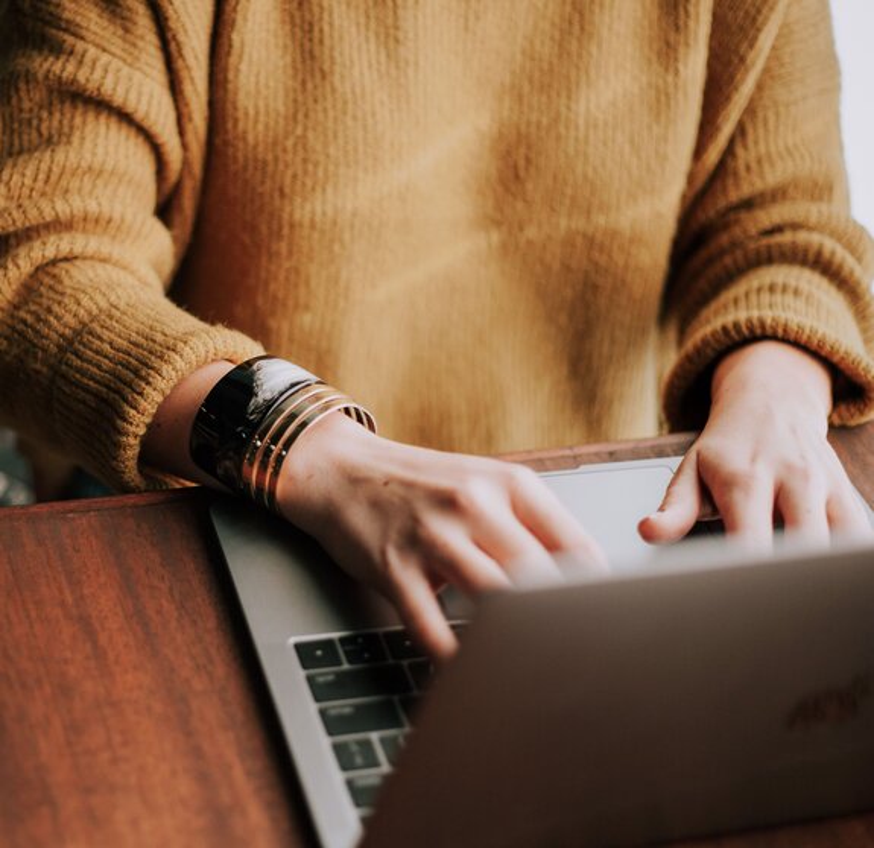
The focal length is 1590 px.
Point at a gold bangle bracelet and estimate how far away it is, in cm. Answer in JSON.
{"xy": [289, 433], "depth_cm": 80.5}
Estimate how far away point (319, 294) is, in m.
1.074
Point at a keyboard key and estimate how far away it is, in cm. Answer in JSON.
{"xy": [359, 683], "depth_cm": 69.8}
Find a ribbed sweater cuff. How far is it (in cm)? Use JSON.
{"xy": [131, 377], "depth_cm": 83.2}
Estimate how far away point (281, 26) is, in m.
0.991
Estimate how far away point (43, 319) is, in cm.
87.7
